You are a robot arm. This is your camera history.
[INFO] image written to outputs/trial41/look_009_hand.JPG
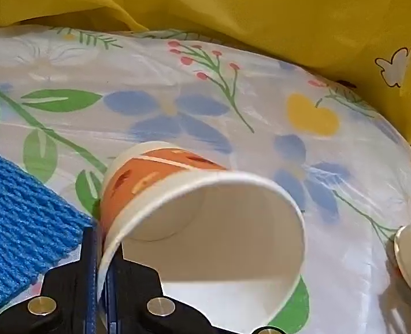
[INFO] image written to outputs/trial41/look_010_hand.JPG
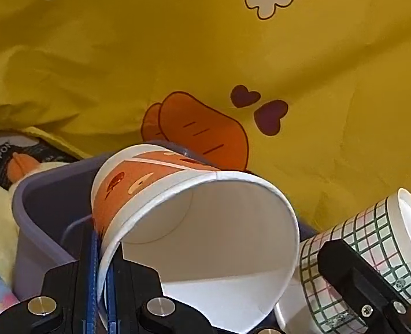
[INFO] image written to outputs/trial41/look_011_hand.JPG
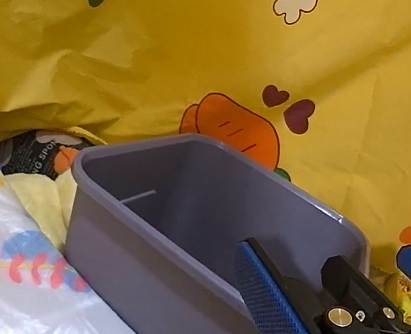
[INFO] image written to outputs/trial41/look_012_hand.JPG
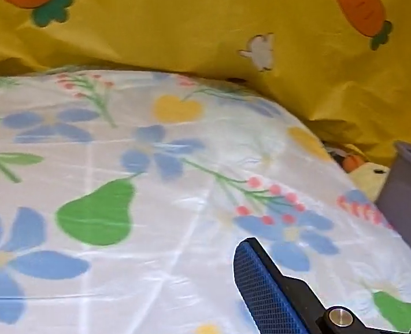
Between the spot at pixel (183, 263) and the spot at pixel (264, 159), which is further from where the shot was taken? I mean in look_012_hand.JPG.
the spot at pixel (264, 159)

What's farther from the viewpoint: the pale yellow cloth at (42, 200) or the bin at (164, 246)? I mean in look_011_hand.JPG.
the pale yellow cloth

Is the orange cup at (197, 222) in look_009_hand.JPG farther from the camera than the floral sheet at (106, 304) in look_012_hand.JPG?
no

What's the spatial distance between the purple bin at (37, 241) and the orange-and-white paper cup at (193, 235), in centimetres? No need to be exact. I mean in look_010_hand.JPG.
9 cm

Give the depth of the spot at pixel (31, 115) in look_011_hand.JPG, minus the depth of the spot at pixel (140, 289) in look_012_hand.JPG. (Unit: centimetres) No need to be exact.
23 cm

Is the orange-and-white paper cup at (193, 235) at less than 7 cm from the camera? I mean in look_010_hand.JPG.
no

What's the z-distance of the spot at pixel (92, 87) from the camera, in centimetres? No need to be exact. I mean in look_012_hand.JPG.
42 cm

